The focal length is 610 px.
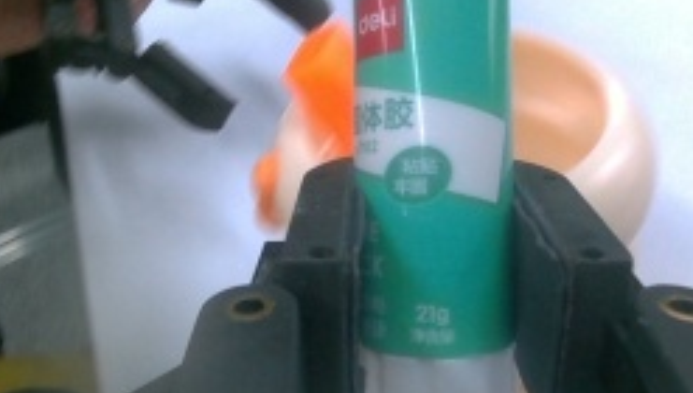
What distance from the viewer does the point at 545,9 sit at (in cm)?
38.1

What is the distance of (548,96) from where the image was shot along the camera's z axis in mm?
178

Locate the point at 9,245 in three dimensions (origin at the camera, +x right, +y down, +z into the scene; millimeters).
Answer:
(-735, 106, 1371)

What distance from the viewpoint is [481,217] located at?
0.253ft

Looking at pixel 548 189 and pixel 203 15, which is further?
pixel 203 15

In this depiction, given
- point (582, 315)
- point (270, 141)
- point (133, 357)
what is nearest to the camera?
point (582, 315)

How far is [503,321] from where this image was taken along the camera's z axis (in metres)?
0.079

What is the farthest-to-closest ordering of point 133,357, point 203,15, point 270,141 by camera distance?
point 203,15
point 270,141
point 133,357

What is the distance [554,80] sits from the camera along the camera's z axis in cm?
17.5

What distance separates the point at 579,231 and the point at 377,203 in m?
0.026

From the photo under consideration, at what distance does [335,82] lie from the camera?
0.496 feet

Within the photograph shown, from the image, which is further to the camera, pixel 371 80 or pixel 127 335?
pixel 127 335

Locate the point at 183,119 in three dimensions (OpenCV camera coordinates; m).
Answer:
(-0.064, -0.031, 0.244)

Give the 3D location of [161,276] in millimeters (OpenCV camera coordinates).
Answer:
(-79, 34, 266)

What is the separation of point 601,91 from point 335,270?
11.7 cm

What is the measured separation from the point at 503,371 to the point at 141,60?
20.2 cm

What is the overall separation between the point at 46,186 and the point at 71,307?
43.0 cm

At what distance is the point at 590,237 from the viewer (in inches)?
2.60

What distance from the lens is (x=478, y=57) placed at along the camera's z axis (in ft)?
0.254

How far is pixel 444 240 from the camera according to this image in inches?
3.02

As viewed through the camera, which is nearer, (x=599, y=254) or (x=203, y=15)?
(x=599, y=254)

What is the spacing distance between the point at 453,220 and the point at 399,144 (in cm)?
1.2

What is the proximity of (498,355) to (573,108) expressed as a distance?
0.111 m
